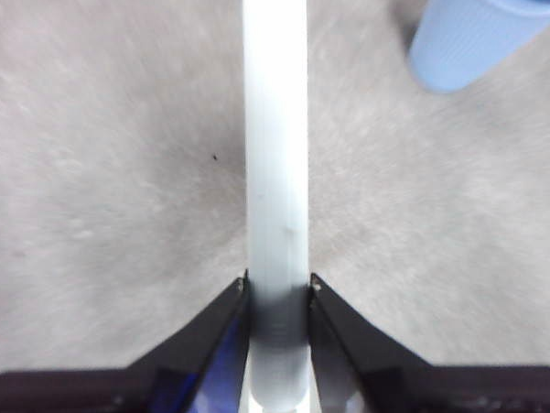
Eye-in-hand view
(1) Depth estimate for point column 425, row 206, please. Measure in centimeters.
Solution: approximately 31.5 centimeters
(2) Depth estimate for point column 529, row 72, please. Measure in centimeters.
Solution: approximately 35.2 centimeters
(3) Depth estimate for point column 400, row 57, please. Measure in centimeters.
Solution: approximately 34.9 centimeters
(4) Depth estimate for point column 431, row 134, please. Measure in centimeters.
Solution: approximately 33.1 centimeters
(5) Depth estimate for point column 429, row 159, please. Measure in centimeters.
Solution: approximately 32.5 centimeters
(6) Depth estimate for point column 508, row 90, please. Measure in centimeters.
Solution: approximately 34.7 centimeters
